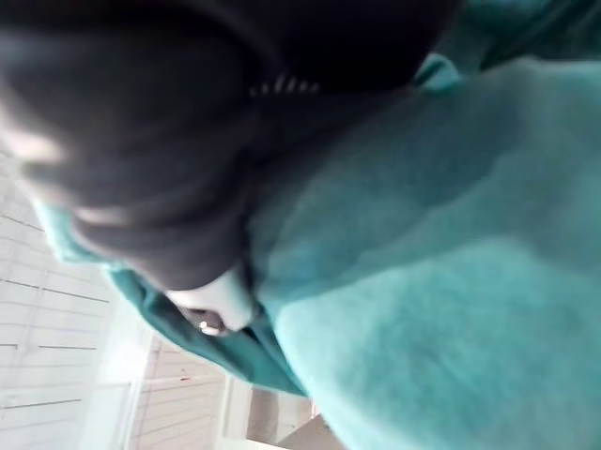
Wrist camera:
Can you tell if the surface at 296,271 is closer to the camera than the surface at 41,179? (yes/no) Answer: No.
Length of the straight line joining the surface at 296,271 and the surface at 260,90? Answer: 44 mm.
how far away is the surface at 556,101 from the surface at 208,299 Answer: 97 mm.
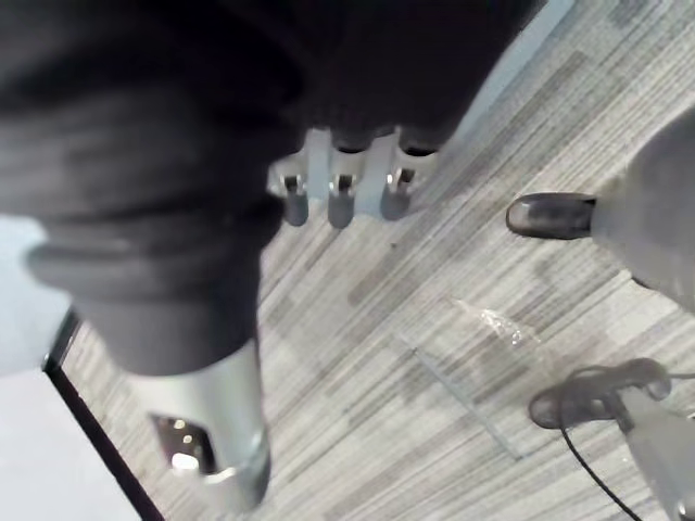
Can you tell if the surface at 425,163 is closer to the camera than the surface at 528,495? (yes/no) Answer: Yes.
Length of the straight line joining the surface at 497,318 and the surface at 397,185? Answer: 486 mm.
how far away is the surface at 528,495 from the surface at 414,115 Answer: 718 mm.
